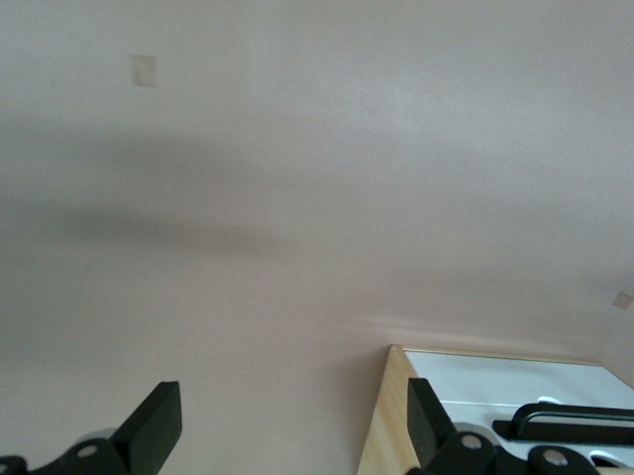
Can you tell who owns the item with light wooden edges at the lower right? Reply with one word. Unknown
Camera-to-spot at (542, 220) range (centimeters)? 50.0
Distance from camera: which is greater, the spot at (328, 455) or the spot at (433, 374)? spot at (328, 455)
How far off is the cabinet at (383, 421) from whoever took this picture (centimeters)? 52.2
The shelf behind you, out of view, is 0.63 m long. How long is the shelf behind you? 0.63 m
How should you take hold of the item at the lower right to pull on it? Grip its bar and pull gently.
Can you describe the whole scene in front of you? Most of the view is a plain, pale surface with soft shadows and a couple of small tan patches. At the lower right is a box-like cabinet with light wooden edges, a white panel and a black handle. My dark gripper fingers show along the bottom.
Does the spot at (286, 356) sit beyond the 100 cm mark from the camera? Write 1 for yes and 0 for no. 0
